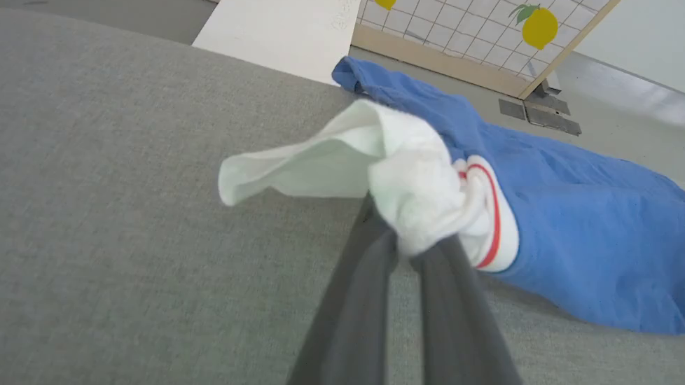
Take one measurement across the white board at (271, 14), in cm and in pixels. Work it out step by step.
Real size ≈ 22.3 cm
Edge pixels: (220, 0), (351, 37)
Size in pixels = √((351 - 220)² + (37 - 0)²) = 136 px
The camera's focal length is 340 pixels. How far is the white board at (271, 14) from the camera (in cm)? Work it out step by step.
Depth = focal length · real size / size in pixels = 340 · 22.3 / 136 = 55.8 cm
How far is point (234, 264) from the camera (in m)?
0.161
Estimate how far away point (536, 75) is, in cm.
82.2
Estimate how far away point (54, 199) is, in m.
0.155
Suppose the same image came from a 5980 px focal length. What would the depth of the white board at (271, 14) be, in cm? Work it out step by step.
Depth = focal length · real size / size in pixels = 5980 · 22.3 / 136 = 980.5 cm
